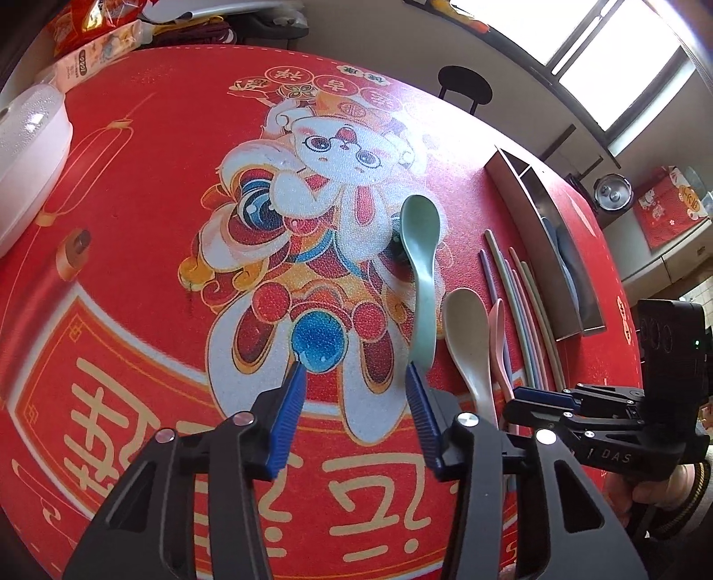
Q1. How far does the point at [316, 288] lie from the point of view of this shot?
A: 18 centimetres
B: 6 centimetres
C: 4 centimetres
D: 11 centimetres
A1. A

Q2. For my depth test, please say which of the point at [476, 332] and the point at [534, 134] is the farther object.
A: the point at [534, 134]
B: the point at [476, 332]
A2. A

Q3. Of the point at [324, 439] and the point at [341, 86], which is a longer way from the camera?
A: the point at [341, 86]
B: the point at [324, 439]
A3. A

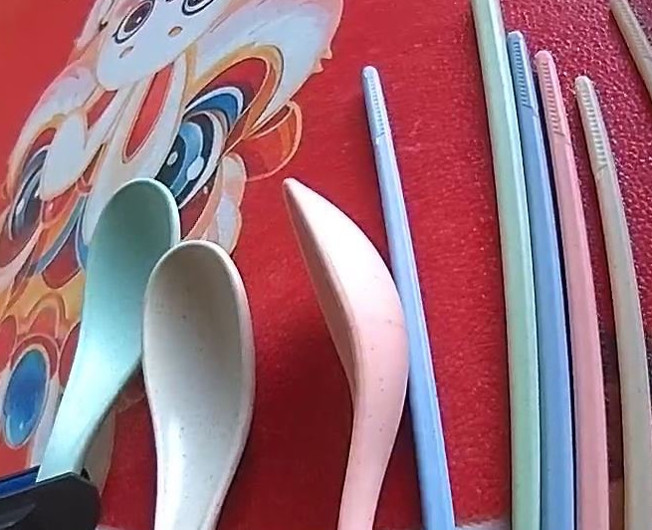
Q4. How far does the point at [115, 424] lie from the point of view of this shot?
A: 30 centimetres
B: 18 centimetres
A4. B

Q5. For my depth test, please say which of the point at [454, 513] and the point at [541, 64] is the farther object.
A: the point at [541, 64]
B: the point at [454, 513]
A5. A

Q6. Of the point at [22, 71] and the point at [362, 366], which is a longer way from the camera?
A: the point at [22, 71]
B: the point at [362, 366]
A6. A

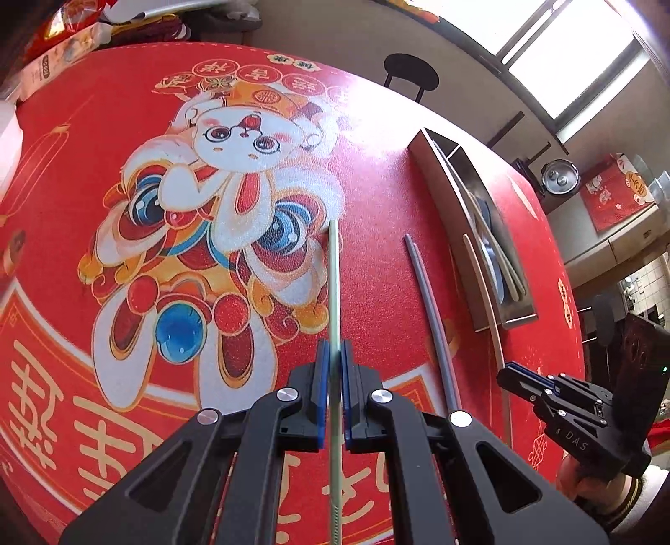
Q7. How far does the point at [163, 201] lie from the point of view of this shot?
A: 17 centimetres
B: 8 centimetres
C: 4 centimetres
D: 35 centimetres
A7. A

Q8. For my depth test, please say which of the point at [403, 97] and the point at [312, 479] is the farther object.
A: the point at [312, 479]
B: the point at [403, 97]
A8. B

